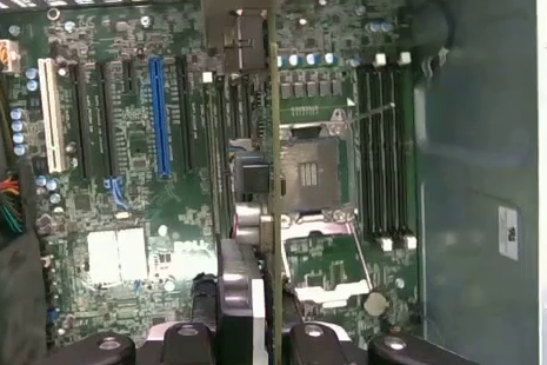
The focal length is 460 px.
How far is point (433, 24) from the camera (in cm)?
33.7
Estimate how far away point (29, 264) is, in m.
0.325
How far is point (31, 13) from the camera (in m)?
0.352
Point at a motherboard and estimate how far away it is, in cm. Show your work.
Pixel: (132, 123)
Edges: (37, 197), (412, 147)
Size in pixels = sqrt((412 - 37)^2 + (197 - 147)^2) = 378 px
Actual size ≈ 30.4 cm
Depth = focal length * actual size / size in pixels = 460 * 30.4 / 378 = 37.0 cm
